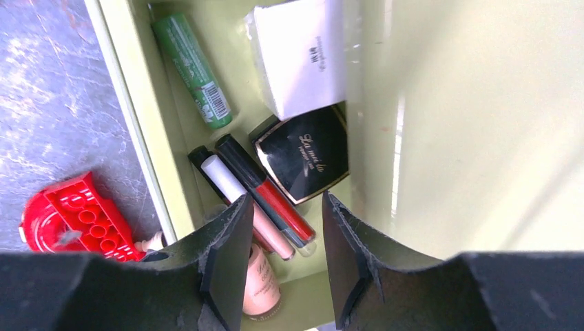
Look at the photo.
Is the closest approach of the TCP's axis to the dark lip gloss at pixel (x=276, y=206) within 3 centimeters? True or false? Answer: false
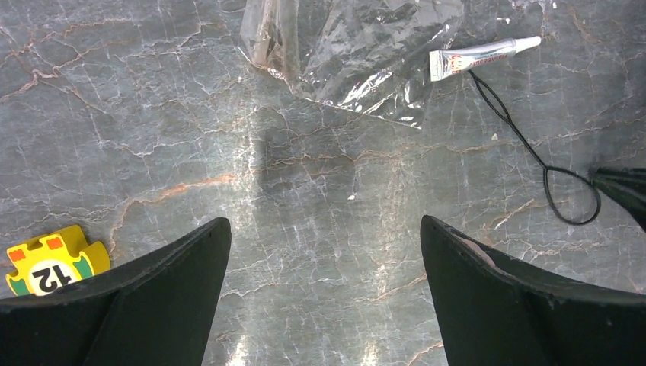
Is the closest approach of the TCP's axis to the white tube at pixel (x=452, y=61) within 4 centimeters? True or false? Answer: false
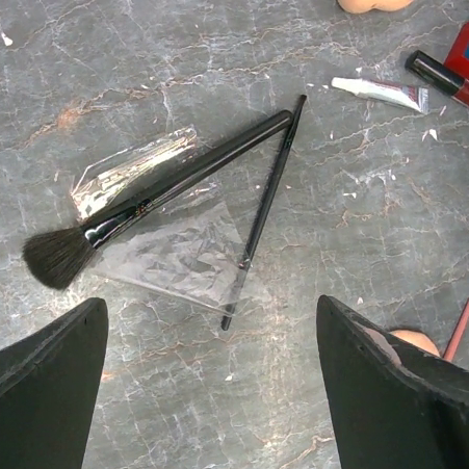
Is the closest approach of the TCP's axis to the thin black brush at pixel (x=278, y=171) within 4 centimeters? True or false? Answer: false
